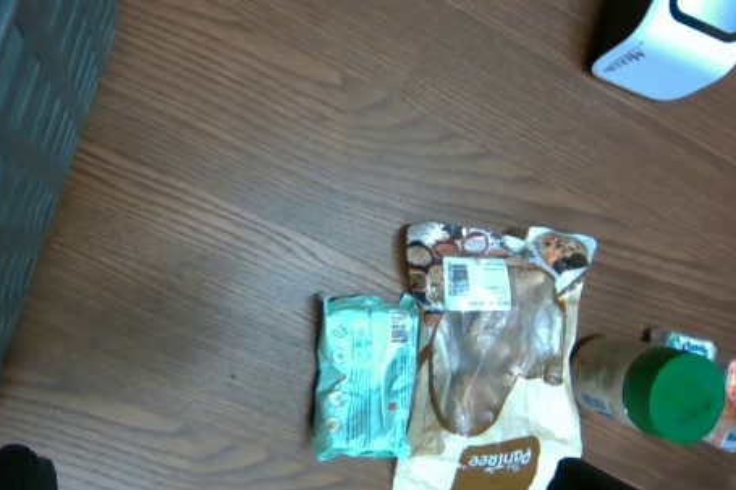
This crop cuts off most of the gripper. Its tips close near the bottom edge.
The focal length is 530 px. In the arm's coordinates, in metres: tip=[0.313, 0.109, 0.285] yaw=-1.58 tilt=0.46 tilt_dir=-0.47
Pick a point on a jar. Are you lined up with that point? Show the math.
Jar: at (649, 385)
Spot straight below the gripper: (208, 321)
Gap right in the picture: about 0.300 m
Gap up in the picture: about -0.041 m
Picture right, in the arm's axes = (cos(yaw), sin(yaw)) = (cos(-1.58), sin(-1.58)) = (-0.009, -1.000)
Picture up, in the arm's axes = (-sin(yaw), cos(yaw)) = (1.000, -0.009)
Move = gap right * picture right + gap up * picture up = 0.300 * (-0.009, -1.000) + (-0.041) * (1.000, -0.009) = (-0.044, -0.300) m
New position = tip + move = (0.313, 0.109) + (-0.044, -0.300) = (0.269, -0.191) m
Distance to move = sqrt((-0.044)^2 + (-0.300)^2) = 0.303 m
Lined up (within 0.02 m)? 0.303 >= 0.02, so no
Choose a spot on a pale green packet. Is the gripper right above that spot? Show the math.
Pale green packet: at (369, 325)
Spot straight below the gripper: (208, 321)
Gap right in the picture: about 0.114 m
Gap up in the picture: about -0.002 m
Picture right, in the arm's axes = (cos(yaw), sin(yaw)) = (cos(-1.58), sin(-1.58)) = (-0.009, -1.000)
Picture up, in the arm's axes = (-sin(yaw), cos(yaw)) = (1.000, -0.009)
Move = gap right * picture right + gap up * picture up = 0.114 * (-0.009, -1.000) + (-0.002) * (1.000, -0.009) = (-0.003, -0.114) m
New position = tip + move = (0.313, 0.109) + (-0.003, -0.114) = (0.310, -0.005) m
Distance to move = sqrt((-0.003)^2 + (-0.114)^2) = 0.114 m
Lined up (within 0.02 m)? 0.114 >= 0.02, so no
